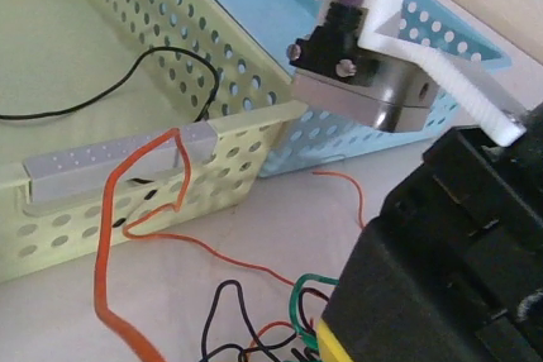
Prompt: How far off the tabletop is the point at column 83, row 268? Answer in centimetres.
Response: 0.0cm.

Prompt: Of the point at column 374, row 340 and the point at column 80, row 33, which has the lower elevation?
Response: The point at column 80, row 33.

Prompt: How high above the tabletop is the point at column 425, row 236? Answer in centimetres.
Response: 12.8cm.

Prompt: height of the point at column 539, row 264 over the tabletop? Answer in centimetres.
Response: 14.8cm.

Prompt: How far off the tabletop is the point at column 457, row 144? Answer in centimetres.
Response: 15.6cm.

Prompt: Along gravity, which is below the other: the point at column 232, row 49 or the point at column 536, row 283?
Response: The point at column 232, row 49.

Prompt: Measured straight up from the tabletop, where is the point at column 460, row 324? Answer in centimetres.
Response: 11.8cm.

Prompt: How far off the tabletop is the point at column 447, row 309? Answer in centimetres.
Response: 11.9cm.

